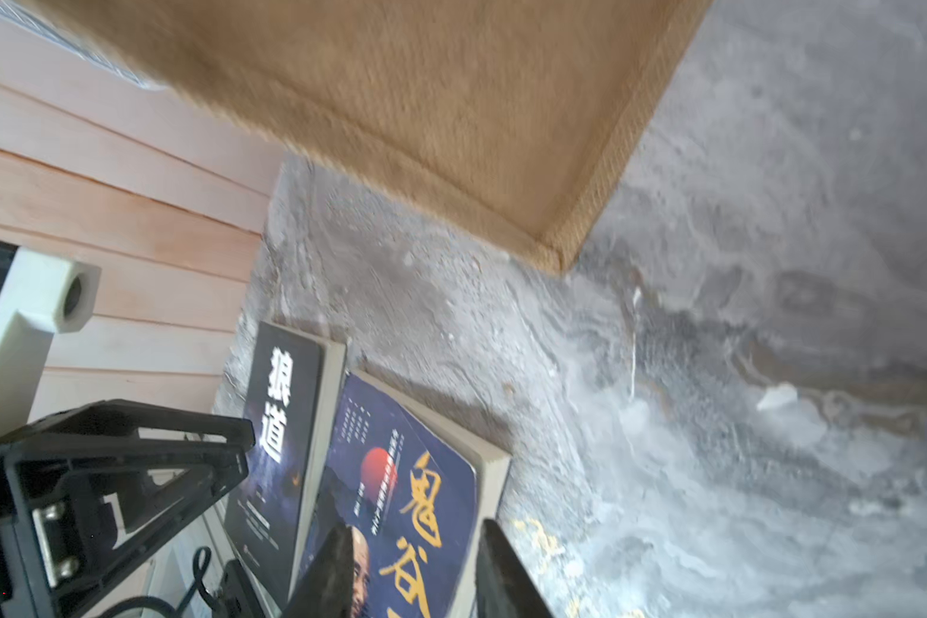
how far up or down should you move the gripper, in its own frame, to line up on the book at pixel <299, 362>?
down 10.8 cm
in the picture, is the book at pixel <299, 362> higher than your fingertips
yes
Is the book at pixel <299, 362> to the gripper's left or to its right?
left
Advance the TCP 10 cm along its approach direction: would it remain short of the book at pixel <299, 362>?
yes
